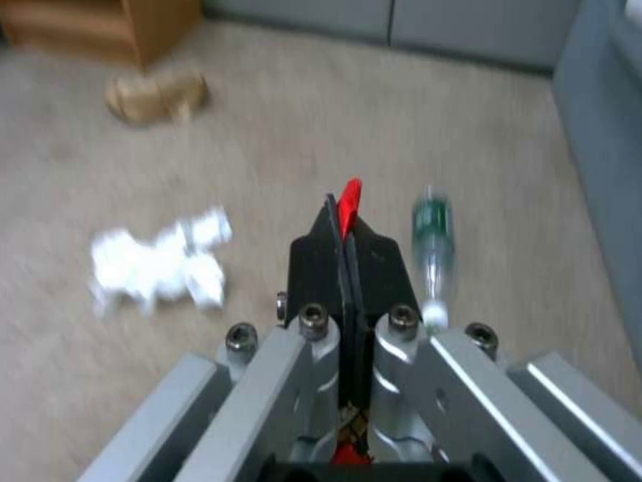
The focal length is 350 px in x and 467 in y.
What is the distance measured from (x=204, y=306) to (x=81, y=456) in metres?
0.185

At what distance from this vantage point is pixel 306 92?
84.6 cm

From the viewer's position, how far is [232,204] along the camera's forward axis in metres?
0.609

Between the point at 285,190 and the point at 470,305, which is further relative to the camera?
the point at 285,190

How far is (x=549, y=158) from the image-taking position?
2.342ft

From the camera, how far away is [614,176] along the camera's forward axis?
0.563 meters

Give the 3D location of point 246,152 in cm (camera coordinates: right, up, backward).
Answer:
(-14.8, 13.2, -69.7)

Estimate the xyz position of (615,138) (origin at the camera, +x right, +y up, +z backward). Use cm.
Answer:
(48.1, 12.6, -58.2)

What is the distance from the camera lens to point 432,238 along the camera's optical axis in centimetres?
49.8

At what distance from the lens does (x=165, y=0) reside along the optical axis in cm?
81.2

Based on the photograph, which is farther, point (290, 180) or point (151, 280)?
point (290, 180)

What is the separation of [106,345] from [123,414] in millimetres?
88

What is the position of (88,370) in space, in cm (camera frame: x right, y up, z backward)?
(-29.4, -12.2, -43.5)

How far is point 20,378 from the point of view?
42.8cm

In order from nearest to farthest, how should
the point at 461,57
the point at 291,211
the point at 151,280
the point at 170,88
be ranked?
the point at 151,280 → the point at 291,211 → the point at 170,88 → the point at 461,57

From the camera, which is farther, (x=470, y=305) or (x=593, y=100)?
(x=593, y=100)

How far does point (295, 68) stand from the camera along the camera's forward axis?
0.930 metres

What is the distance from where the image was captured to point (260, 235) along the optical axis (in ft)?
1.870

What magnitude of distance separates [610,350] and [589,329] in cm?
2.8

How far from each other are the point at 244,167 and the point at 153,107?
22.5 centimetres

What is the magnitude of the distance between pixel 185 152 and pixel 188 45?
1.254 feet

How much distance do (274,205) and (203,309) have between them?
0.192 metres

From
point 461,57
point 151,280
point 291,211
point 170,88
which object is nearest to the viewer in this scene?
point 151,280
